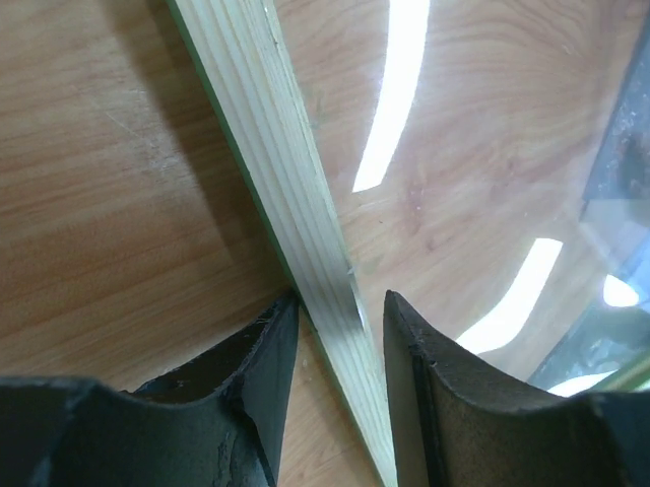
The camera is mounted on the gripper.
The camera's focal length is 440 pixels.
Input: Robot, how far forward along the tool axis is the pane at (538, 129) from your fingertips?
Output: about 13.6 cm
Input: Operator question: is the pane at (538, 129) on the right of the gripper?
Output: yes
